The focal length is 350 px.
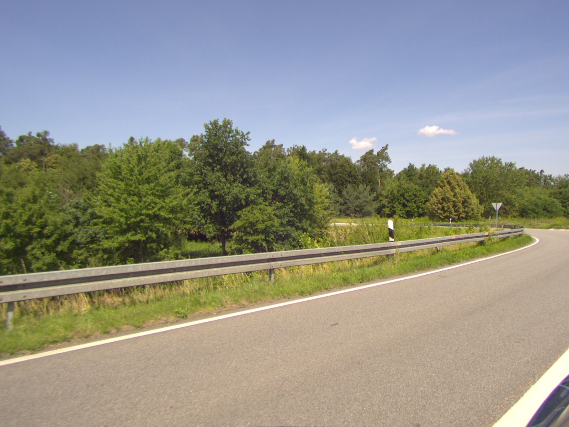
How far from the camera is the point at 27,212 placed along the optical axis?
17.0 meters

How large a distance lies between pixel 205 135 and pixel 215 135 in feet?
4.53

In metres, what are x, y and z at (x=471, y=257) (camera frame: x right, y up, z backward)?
(6.33, -1.41, -11.93)

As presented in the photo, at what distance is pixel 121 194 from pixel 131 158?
2.21 meters

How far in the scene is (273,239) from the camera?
88.7ft

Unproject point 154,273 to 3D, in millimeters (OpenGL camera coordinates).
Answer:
(-9988, -4454, -27280)

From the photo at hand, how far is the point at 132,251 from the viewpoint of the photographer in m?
21.8

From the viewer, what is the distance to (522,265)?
10176 millimetres

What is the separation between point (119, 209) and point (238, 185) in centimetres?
830

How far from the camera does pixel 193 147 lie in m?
27.3

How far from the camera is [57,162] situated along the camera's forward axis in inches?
1483

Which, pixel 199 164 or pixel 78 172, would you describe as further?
pixel 78 172

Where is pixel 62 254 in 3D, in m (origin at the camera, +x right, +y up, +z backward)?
(-12.19, -2.15, -19.39)

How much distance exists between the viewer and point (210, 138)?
84.1ft

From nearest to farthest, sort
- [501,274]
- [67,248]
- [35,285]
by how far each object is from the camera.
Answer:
[501,274]
[67,248]
[35,285]

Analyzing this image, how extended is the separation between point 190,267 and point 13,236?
38.2 ft

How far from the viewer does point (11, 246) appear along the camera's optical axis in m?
16.2

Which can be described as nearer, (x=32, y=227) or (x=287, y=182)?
(x=32, y=227)

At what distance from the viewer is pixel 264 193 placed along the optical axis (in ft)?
94.8

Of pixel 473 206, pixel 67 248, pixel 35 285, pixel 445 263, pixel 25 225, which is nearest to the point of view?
pixel 445 263

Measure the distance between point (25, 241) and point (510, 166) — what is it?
88.7 m

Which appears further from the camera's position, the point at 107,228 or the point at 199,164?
the point at 199,164

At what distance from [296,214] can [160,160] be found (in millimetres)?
11776
